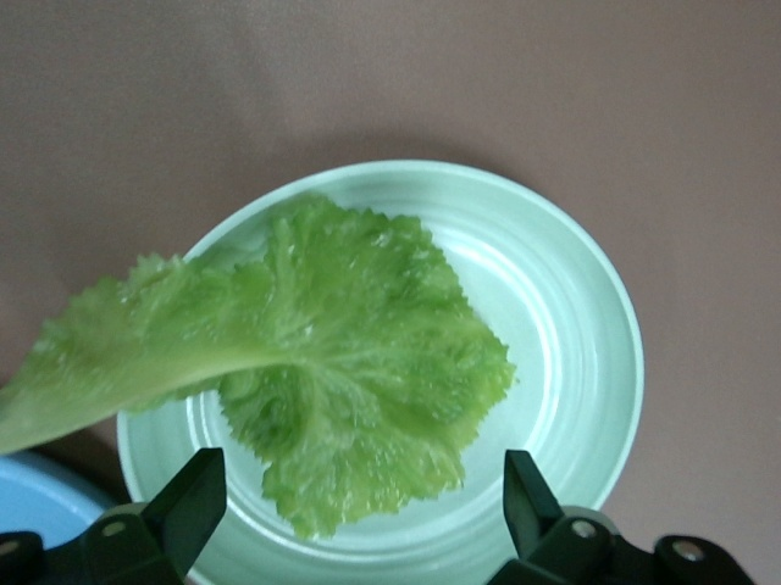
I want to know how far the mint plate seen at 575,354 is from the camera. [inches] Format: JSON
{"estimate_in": 7.8}

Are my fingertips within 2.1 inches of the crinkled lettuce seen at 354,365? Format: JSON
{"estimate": true}

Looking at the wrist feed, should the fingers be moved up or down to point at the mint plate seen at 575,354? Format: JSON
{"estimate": "up"}

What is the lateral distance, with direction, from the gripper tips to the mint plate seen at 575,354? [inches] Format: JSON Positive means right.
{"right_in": 3.4}

